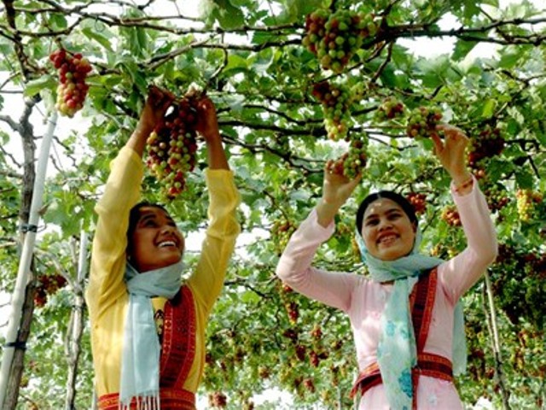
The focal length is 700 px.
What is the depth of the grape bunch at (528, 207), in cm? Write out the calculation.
Opposite edges: (526, 189), (526, 221)
Real size ≈ 24.5 cm
Size in pixels = 221 − 189 = 32 px
Distance from the camera = focal length × real size ÷ size in pixels = 700 × 24.5 ÷ 32 = 535.9 cm
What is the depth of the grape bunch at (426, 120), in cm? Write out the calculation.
Opposite edges: (407, 121), (440, 121)
Real size ≈ 13.5 cm
Size in pixels = 440 − 407 = 33 px
Distance from the camera = focal length × real size ÷ size in pixels = 700 × 13.5 ÷ 33 = 286.4 cm
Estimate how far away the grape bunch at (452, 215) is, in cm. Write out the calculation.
Opposite edges: (451, 206), (451, 226)
Real size ≈ 15.1 cm
Size in pixels = 226 − 206 = 20 px
Distance from the camera = focal length × real size ÷ size in pixels = 700 × 15.1 ÷ 20 = 528.5 cm
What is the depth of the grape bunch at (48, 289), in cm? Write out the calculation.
Opposite edges: (34, 305), (64, 277)
Real size ≈ 35.6 cm
Size in pixels = √((64 − 34)² + (305 − 277)²) = 41 px
Distance from the camera = focal length × real size ÷ size in pixels = 700 × 35.6 ÷ 41 = 607.8 cm
